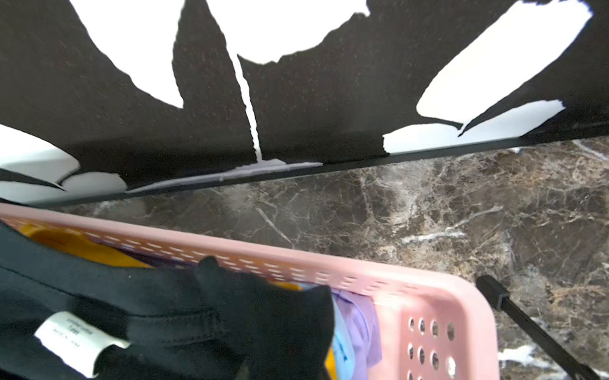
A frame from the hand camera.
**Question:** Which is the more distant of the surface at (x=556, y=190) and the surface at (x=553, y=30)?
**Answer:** The surface at (x=556, y=190)

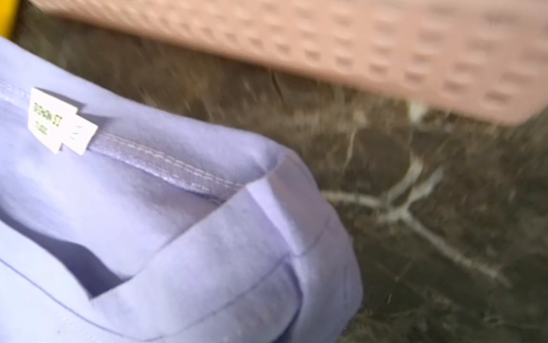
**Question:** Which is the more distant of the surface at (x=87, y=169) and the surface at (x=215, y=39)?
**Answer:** The surface at (x=215, y=39)

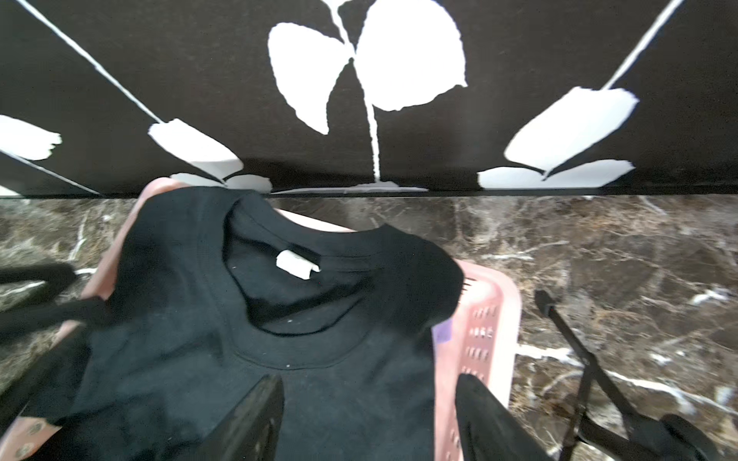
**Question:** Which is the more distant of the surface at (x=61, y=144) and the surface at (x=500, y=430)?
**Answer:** The surface at (x=61, y=144)

